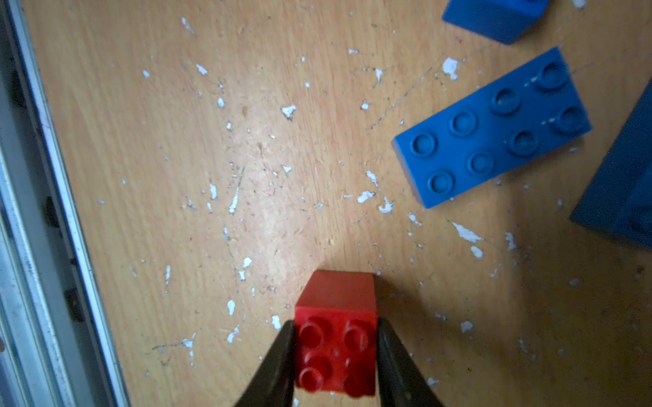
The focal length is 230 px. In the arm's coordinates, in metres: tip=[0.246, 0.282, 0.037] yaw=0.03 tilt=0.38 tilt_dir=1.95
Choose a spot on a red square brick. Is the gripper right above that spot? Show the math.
Red square brick: pixel (337, 352)
Going straight down, the gripper lands at: (331, 332)
Gap right in the image ≈ 0.003 m
Gap up in the image ≈ 0.000 m
Image right, in the arm's axes = (cos(yaw), sin(yaw)) = (cos(0.03), sin(0.03)) = (1.000, 0.030)
Image up, in the arm's axes = (-sin(yaw), cos(yaw)) = (-0.030, 1.000)
Move = gap right * image right + gap up * image up = 0.003 * (1.000, 0.030) + 0.000 * (-0.030, 1.000) = (0.003, 0.000) m
Goal = tip + move = (0.246, 0.282) + (0.003, 0.000) = (0.249, 0.282) m
Length of the move = sqrt(0.003^2 + 0.000^2) = 0.003 m
Lined up (within 0.02 m)? 0.003 < 0.02, so yes
